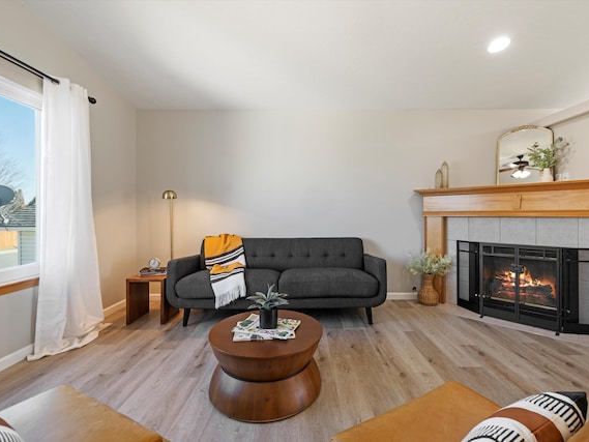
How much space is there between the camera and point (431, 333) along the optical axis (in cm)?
245

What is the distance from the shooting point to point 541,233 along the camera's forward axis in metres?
2.63

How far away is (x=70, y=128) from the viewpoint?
2.38 meters

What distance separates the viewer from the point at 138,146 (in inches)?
141

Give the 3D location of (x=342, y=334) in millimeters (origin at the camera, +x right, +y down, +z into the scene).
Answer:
(439, 1039, 2461)

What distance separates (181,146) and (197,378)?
9.13ft

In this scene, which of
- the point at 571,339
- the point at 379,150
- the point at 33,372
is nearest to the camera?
the point at 33,372

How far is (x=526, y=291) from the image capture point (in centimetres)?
269

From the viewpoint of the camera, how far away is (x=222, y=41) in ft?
7.79

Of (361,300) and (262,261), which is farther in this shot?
(262,261)

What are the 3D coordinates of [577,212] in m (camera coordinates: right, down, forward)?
(2.59, -0.07, 2.39)

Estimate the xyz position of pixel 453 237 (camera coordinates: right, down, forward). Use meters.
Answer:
(1.95, 0.20, 3.25)

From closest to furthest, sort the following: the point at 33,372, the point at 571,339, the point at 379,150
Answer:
the point at 33,372, the point at 571,339, the point at 379,150

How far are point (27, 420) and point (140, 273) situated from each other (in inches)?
83.0

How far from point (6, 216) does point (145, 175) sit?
1590 mm

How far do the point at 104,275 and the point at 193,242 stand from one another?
98cm

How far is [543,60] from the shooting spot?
2.50 metres

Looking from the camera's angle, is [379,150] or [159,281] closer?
[159,281]

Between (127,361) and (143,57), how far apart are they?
2664 mm

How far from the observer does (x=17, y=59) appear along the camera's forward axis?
6.63ft

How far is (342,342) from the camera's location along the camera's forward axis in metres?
2.31

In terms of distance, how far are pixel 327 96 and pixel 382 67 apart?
2.32 feet

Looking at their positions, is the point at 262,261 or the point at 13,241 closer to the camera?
the point at 13,241
